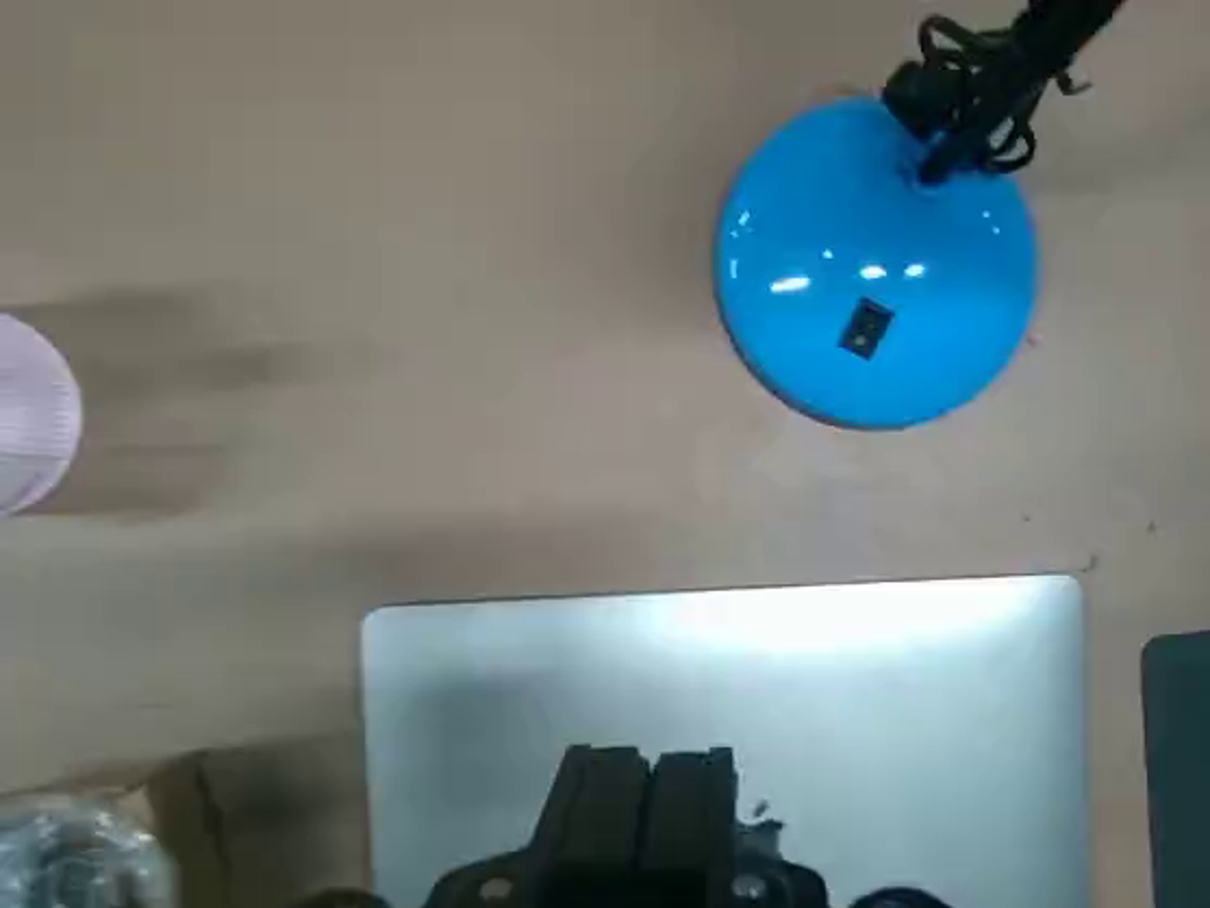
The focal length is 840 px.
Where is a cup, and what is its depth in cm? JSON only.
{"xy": [24, 415], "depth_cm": 29.6}
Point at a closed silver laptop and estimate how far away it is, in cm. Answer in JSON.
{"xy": [891, 696], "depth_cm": 36.0}
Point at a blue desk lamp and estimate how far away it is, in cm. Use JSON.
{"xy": [874, 261], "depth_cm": 35.5}
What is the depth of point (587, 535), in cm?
34.9
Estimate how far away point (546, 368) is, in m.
0.346
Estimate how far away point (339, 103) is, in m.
0.335
